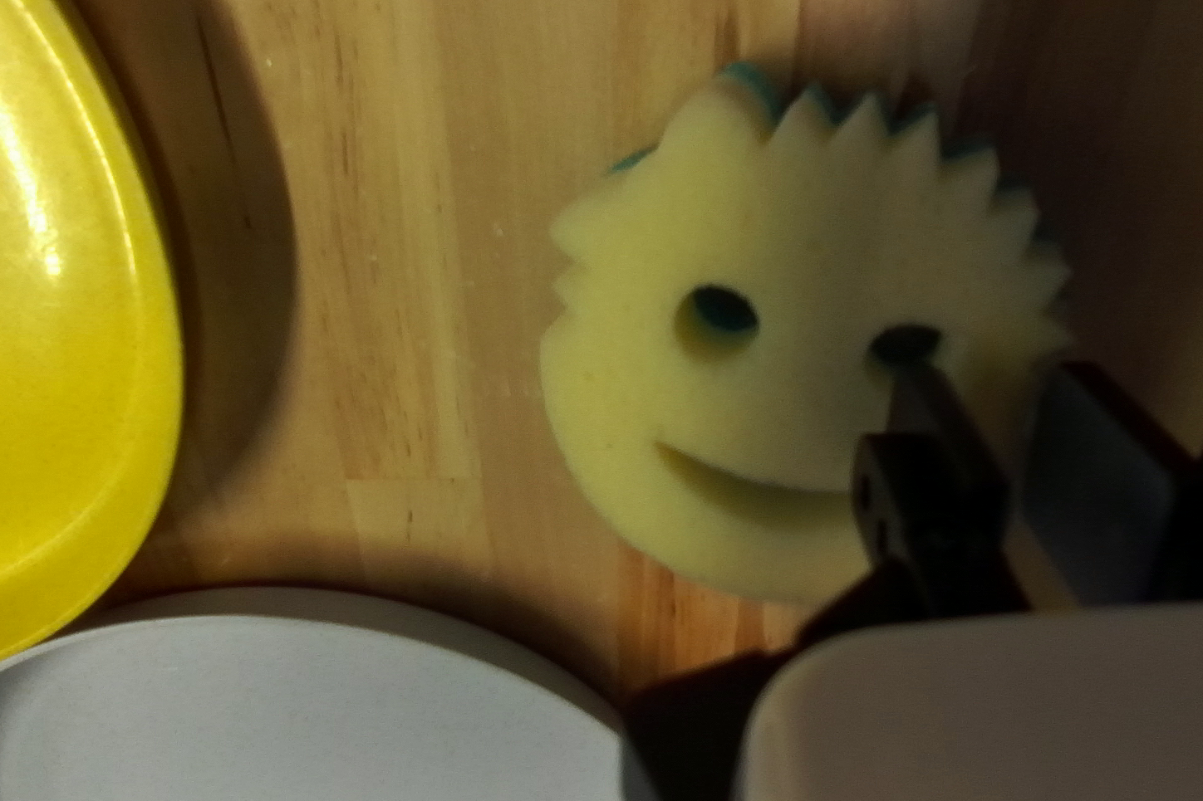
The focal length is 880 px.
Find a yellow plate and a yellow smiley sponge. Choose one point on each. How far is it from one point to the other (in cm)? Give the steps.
Yellow plate: at (13, 312), depth ≈ 19.7 cm
Yellow smiley sponge: at (789, 235), depth ≈ 14.6 cm
Gap across the image ≈ 16.5 cm
Depth gap = 19.7 − 14.6 = 5.1 cm
Distance = √(gap across the image² + depth gap²) = √(16.5² + 5.1²) = 17.3 cm
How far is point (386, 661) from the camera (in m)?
0.263
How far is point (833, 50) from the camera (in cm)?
17.4
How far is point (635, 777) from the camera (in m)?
0.099
